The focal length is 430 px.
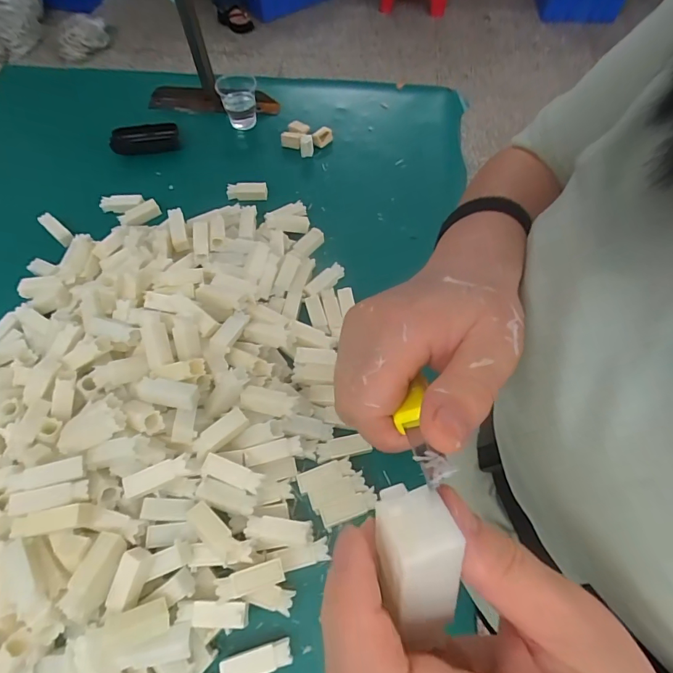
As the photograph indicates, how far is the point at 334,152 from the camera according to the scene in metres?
0.708

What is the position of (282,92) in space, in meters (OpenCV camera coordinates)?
(-0.100, -0.451, 0.757)

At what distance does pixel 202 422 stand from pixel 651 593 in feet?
1.333

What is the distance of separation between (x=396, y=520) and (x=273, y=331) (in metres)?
0.400

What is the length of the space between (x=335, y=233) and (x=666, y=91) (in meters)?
0.470

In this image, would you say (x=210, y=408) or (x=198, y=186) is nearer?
(x=210, y=408)

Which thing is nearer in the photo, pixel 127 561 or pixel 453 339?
pixel 453 339

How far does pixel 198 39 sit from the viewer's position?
66.6 cm

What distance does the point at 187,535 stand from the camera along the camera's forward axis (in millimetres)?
426

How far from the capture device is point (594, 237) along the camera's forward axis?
0.197m

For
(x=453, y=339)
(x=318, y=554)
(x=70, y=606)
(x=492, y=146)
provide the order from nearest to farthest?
(x=453, y=339) < (x=70, y=606) < (x=318, y=554) < (x=492, y=146)

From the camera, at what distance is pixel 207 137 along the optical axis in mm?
728

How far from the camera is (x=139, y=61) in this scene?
197.3cm

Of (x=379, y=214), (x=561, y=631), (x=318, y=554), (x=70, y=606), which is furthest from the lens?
(x=379, y=214)

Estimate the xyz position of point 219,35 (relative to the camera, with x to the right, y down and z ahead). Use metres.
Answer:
(-0.545, -1.397, 1.881)

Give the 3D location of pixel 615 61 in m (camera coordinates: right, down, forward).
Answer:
(0.174, -0.172, 0.256)

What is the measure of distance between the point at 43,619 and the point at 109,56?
2.395 metres

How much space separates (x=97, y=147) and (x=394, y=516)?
770 mm

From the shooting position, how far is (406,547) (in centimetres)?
12.1

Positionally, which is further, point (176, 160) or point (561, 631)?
point (176, 160)

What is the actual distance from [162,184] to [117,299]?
27.6cm

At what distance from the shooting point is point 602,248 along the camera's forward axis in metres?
0.194

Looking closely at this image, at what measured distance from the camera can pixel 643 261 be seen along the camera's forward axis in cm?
18.2
